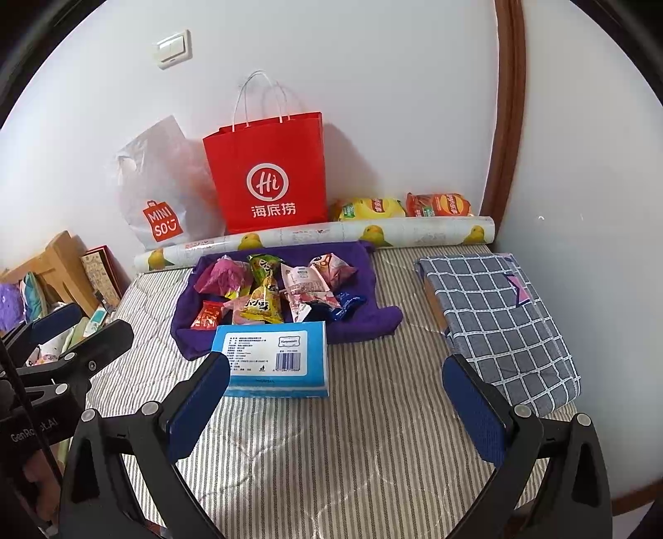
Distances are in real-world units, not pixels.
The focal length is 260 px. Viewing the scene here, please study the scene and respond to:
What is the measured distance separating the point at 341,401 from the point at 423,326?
18.0 centimetres

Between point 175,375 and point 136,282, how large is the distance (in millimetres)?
331

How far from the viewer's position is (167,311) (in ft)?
1.418

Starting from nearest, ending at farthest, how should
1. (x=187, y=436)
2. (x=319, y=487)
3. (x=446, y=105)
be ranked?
(x=187, y=436) < (x=319, y=487) < (x=446, y=105)

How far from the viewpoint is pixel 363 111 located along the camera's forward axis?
0.482 meters

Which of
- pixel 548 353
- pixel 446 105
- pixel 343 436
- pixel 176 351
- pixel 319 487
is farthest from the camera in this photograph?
pixel 446 105

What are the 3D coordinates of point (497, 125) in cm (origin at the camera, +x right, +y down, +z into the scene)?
(42.6, -41.4, 47.9)

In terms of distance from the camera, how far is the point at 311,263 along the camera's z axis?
435 mm

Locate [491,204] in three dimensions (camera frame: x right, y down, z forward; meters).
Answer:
(0.447, -0.223, 0.615)

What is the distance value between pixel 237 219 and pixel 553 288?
2.459ft

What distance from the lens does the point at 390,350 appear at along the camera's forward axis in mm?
366

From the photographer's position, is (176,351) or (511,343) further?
(176,351)

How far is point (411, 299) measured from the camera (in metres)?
0.439

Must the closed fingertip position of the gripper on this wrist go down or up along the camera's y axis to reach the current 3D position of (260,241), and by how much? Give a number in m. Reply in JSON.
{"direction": "up", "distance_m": 0.117}

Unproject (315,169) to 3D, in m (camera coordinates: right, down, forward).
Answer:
(-0.041, -0.214, 0.455)

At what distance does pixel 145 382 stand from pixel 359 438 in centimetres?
35.4

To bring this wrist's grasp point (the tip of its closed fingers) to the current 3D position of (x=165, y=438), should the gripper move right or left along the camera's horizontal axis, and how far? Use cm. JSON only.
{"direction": "left", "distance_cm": 5.4}

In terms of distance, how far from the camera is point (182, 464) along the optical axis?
23.1cm

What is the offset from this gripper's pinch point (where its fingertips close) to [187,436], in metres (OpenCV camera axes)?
(-0.052, 0.016, -0.065)

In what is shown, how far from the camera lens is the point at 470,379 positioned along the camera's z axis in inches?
3.24

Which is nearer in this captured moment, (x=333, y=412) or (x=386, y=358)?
(x=333, y=412)

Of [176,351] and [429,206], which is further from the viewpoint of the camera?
[429,206]

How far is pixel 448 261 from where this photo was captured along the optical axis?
0.455 meters

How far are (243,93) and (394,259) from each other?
0.501m

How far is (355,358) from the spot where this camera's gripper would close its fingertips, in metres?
0.244

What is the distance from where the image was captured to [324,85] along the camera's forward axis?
43.2 centimetres

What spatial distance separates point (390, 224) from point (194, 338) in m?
0.421
